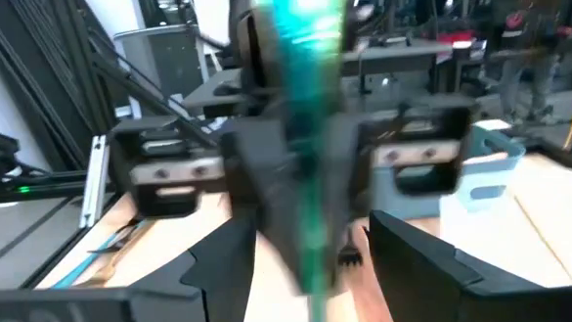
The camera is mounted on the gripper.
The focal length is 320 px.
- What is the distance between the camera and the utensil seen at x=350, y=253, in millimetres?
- Looks like 357 millimetres.
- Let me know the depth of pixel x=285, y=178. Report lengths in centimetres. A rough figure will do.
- I'd estimate 13 centimetres.
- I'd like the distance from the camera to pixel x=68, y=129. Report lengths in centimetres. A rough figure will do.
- It's roughly 238 centimetres from the lens.
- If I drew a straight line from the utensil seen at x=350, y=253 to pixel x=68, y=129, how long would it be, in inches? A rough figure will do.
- About 105 inches.
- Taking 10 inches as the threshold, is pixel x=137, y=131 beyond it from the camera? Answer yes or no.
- No
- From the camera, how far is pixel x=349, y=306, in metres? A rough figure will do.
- It's about 0.30 metres away.
